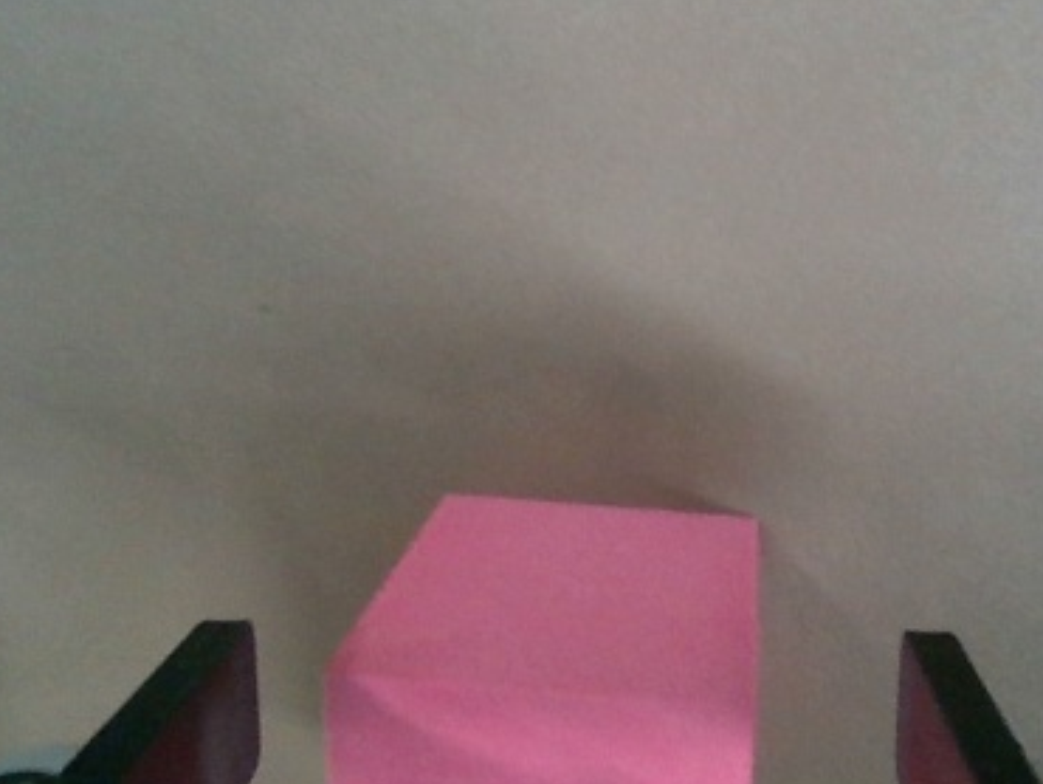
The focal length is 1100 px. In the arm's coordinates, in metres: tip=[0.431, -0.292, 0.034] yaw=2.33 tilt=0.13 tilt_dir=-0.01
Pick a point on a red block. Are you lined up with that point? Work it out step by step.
Red block: pixel (556, 709)
Spot straight below the gripper: (580, 684)
Error right in the picture ~ 0.000 m
Error up in the picture ~ 0.007 m (measured parallel to the ground, though from here the point appears below the landing spot)
Picture right, in the arm's axes = (cos(yaw), sin(yaw)) = (cos(2.33), sin(2.33)) = (-0.688, 0.725)
Picture up, in the arm's axes = (-sin(yaw), cos(yaw)) = (-0.725, -0.688)
Move = error right * picture right + error up * picture up = 0.000 * (-0.688, 0.725) + 0.007 * (-0.725, -0.688) = (-0.005, -0.005) m
Target = tip + move = (0.431, -0.292) + (-0.005, -0.005) = (0.426, -0.297) m
Distance to move = sqrt((-0.005)**2 + (-0.005)**2) = 0.007 m
Lined up (within 0.02 m)? 0.007 < 0.02, so yes
